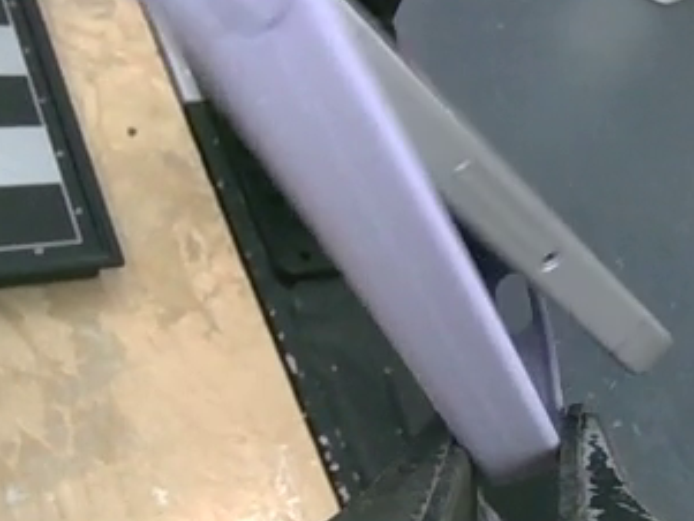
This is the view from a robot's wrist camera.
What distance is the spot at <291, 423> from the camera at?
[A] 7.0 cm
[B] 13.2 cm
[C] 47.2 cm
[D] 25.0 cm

C

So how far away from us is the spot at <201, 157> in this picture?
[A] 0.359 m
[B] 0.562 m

B

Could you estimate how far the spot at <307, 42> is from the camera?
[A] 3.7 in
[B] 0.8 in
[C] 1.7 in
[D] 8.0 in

A

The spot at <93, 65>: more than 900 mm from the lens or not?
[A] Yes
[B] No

B

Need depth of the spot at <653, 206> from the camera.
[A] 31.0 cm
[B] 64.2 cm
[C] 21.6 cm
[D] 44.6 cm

B

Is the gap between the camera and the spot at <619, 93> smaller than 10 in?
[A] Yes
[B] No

B

